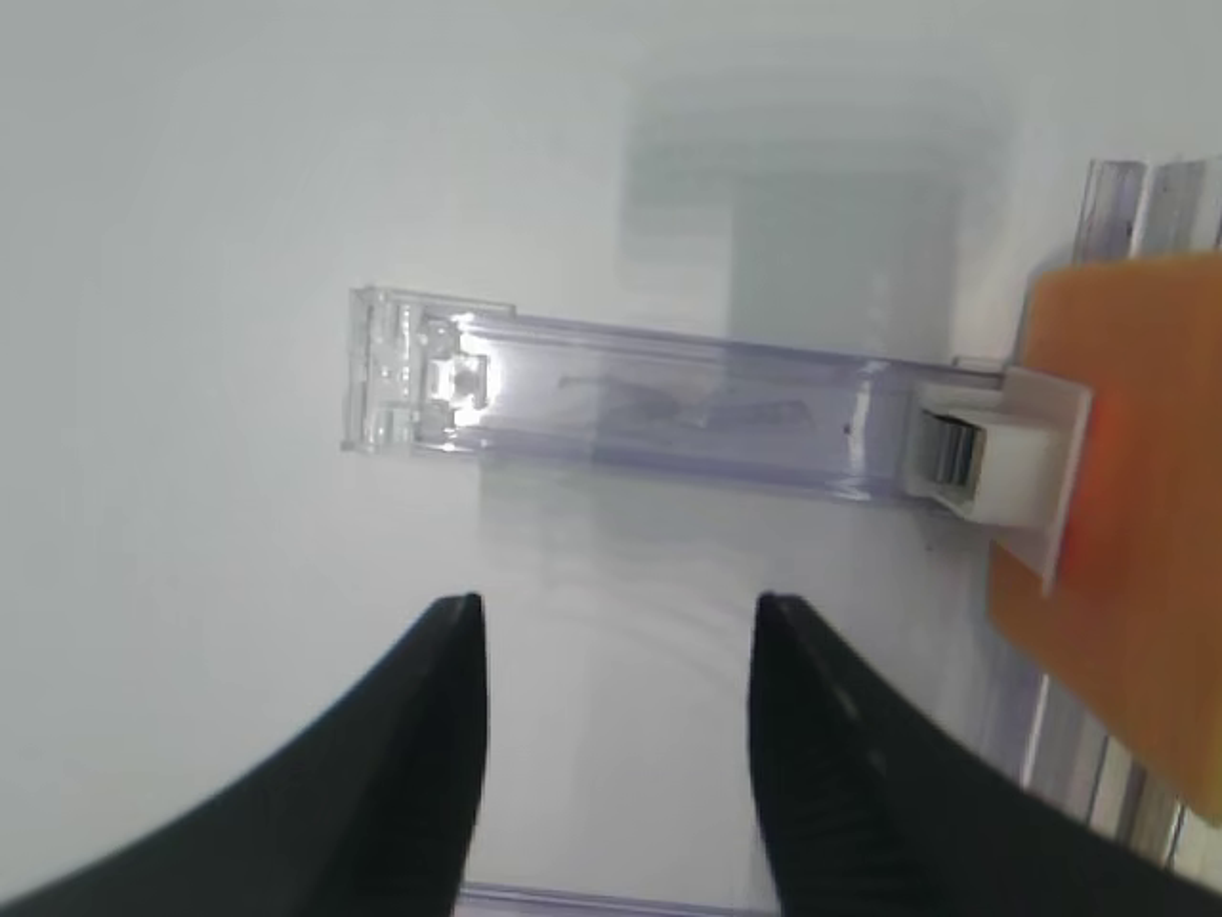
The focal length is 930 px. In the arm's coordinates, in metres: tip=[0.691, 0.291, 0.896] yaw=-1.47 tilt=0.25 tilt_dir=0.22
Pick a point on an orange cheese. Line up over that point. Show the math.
Orange cheese: at (1127, 497)
Going straight down, the gripper lands at: (626, 476)
Offset right in the image: about 0.085 m
Offset up in the image: about 0.008 m, ignoring height (the point only appears below the landing spot because of the viewpoint)
Image right, in the arm's axes = (cos(yaw), sin(yaw)) = (cos(-1.47), sin(-1.47)) = (0.101, -0.995)
Image up, in the arm's axes = (-sin(yaw), cos(yaw)) = (0.995, 0.101)
Move = offset right * image right + offset up * image up = 0.085 * (0.101, -0.995) + 0.008 * (0.995, 0.101) = (0.017, -0.084) m
Target = tip + move = (0.691, 0.291) + (0.017, -0.084) = (0.708, 0.207) m
Length of the move = sqrt(0.017^2 + (-0.084)^2) = 0.086 m
Lined up to begin with (within 0.02 m)? 0.086 >= 0.02, so no
